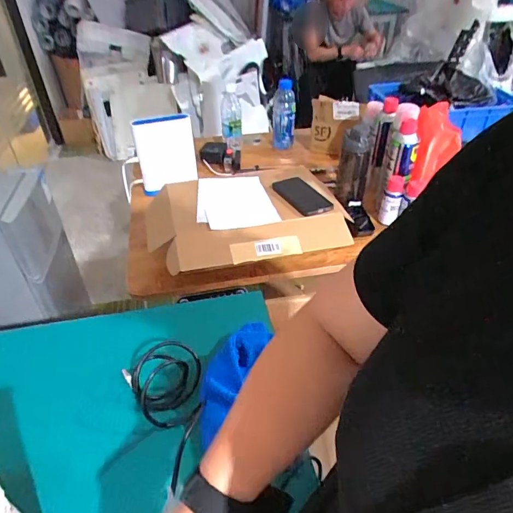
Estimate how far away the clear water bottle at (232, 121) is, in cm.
123.4
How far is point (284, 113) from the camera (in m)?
1.230
